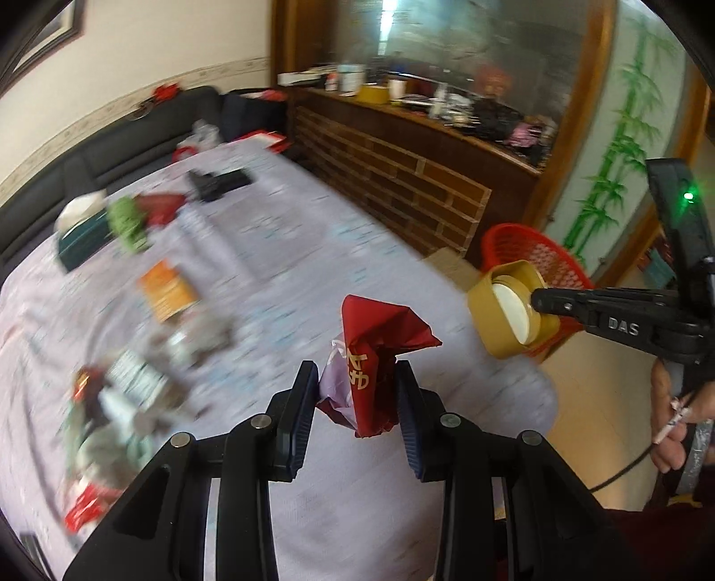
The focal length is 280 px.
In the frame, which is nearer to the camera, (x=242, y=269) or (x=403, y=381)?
(x=403, y=381)

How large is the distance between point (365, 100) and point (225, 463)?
2.892 ft

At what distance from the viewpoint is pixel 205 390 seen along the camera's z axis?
228 mm

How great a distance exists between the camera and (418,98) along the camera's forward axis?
66.2 cm

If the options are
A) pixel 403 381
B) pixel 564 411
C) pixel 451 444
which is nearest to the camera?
pixel 451 444

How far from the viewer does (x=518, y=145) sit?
0.503 m

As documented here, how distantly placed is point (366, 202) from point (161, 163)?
1.036 meters

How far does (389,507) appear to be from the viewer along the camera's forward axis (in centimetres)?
17.7

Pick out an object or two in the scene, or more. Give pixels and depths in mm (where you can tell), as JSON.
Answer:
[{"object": "red mesh bin", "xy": [550, 259]}, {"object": "crumpled red wrapper", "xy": [380, 340], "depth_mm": 98}]

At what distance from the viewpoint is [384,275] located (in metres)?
0.337

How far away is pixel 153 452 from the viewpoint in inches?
6.86

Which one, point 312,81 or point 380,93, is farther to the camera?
point 312,81

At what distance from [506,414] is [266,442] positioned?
0.826ft

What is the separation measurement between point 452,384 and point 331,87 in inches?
41.06

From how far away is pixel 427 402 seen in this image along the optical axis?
87 mm

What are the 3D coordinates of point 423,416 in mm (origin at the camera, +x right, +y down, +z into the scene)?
(21, 38, 79)

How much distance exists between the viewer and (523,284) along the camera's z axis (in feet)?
0.545

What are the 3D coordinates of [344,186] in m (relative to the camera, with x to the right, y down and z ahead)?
(-0.046, -0.421, 0.986)
